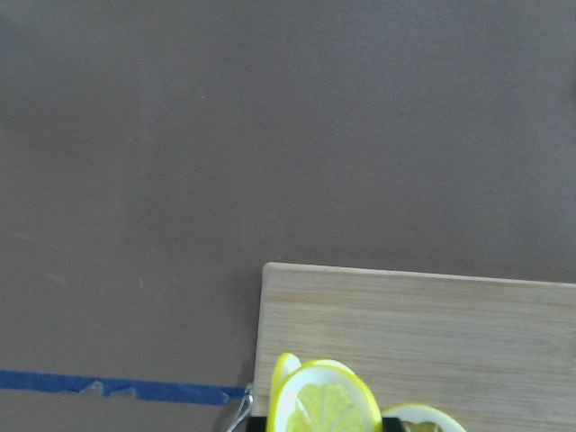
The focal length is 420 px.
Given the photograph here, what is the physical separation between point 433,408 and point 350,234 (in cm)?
9.6

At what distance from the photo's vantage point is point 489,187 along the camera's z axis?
0.230 metres

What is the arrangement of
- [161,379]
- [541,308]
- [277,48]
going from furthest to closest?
[277,48] > [161,379] > [541,308]

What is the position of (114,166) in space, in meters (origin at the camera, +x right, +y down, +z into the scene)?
(-0.105, -0.029, 0.250)

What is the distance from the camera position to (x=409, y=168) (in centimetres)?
23.5

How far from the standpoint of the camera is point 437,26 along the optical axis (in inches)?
9.69

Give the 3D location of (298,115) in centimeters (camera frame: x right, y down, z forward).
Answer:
(0.5, -5.8, 24.5)

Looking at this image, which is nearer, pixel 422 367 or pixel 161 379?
pixel 422 367

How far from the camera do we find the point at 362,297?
0.213 metres

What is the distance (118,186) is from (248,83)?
0.327ft

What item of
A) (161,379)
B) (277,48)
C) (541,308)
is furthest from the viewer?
(277,48)

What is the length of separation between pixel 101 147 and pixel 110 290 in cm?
8.6

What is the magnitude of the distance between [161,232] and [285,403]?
132 millimetres

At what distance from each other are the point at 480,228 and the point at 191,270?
162mm

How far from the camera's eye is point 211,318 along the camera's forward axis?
0.232m

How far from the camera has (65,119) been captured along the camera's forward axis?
0.257 metres

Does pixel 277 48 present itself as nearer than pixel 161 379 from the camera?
No

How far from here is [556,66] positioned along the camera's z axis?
0.776 ft

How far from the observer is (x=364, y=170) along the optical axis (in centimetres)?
23.7

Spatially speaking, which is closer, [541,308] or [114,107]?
[541,308]

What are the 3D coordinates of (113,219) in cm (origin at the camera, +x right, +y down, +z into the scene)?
(-10.3, 0.3, 24.5)

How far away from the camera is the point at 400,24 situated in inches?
9.76

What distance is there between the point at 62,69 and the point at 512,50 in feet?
0.896
